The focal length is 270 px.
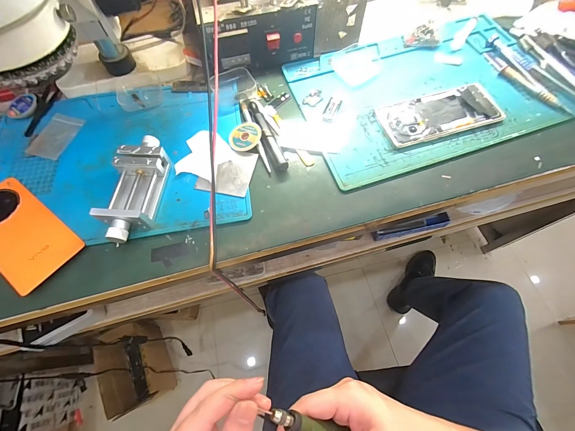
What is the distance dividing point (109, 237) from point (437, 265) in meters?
1.093

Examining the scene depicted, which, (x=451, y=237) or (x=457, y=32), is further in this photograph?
(x=451, y=237)

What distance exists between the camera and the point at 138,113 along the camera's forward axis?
1.307 feet

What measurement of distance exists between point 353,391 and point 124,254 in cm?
28.0

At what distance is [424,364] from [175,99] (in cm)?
64.7

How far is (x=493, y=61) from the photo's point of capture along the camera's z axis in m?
0.424

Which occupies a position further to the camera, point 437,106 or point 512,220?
point 512,220

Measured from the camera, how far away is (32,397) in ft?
2.448

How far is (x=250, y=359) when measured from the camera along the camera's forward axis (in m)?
0.963

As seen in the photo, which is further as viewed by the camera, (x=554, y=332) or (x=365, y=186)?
(x=554, y=332)

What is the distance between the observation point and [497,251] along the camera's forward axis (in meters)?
1.098

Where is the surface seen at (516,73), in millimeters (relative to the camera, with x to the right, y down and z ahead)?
(345, -214, 406)

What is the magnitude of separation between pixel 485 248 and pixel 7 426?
1628mm

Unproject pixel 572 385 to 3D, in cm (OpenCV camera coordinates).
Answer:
(93.4, 55.8, 88.5)

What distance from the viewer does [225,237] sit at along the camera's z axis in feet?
1.030

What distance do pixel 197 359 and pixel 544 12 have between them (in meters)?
1.231

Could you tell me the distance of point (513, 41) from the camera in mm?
436

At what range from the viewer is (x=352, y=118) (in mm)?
385

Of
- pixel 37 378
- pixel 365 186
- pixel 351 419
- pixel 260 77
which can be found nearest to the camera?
pixel 351 419

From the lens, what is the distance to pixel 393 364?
92.6 centimetres

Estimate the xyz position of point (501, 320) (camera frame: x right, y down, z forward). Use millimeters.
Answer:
(393, 194, 495)

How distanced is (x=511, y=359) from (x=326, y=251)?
1.181 feet

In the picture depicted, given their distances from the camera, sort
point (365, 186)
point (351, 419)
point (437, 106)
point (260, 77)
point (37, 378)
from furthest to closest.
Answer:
point (37, 378) → point (260, 77) → point (437, 106) → point (365, 186) → point (351, 419)
